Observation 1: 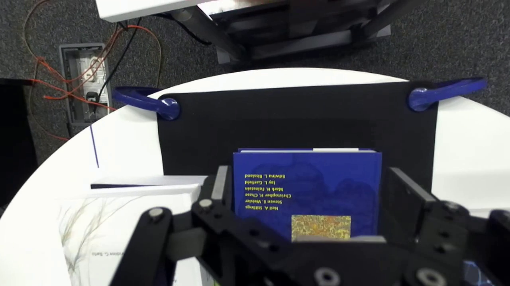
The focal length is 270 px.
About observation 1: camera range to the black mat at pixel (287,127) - 36.9 cm
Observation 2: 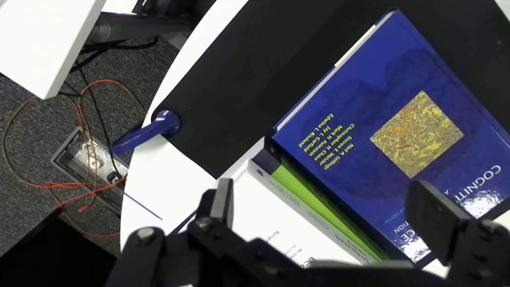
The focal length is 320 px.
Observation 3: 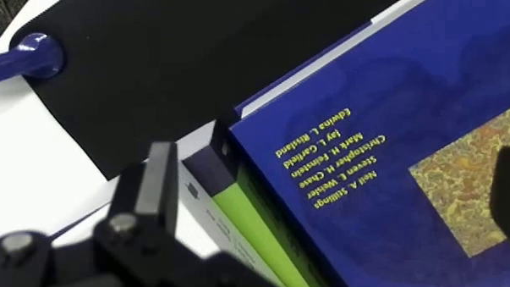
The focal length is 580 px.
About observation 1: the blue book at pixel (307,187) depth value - 34.4 cm
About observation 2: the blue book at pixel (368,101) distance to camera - 34.6 cm
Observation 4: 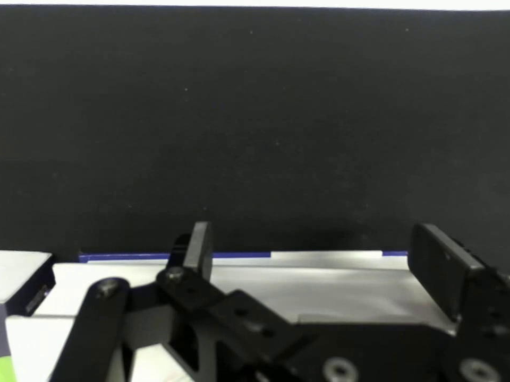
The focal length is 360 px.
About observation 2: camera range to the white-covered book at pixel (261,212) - 34.6 cm
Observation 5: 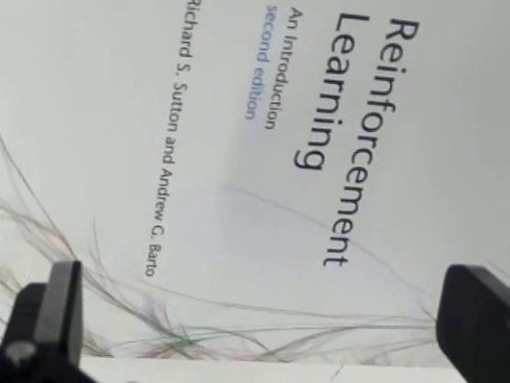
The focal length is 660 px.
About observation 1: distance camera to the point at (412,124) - 35.0 cm
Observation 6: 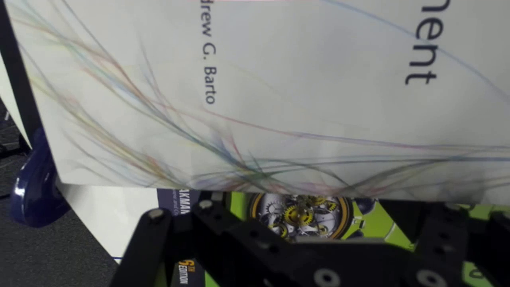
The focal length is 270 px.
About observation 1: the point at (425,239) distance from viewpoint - 8.9 cm
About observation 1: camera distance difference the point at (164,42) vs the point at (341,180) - 76.1 cm
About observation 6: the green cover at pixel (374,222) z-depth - 17.2 cm
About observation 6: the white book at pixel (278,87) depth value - 10.1 cm
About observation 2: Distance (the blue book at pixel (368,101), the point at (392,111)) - 3.1 cm
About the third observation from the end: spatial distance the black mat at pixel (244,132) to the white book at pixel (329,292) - 8.5 cm
